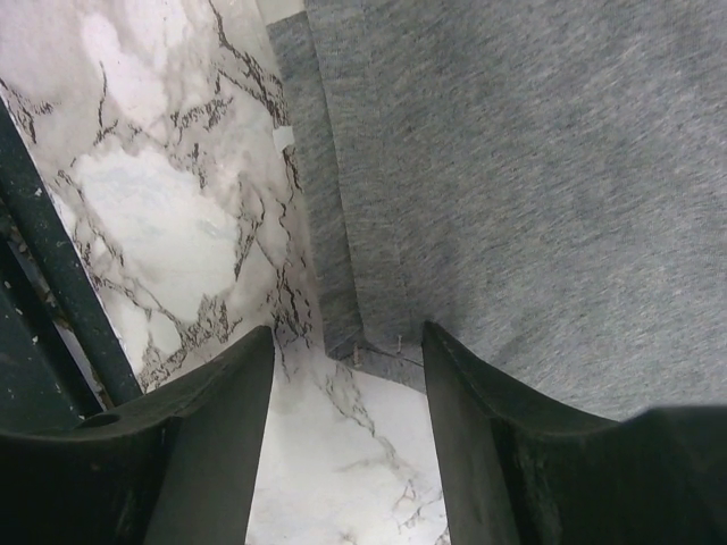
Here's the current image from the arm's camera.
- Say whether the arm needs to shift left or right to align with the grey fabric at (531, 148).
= right
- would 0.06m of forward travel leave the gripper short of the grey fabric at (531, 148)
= No
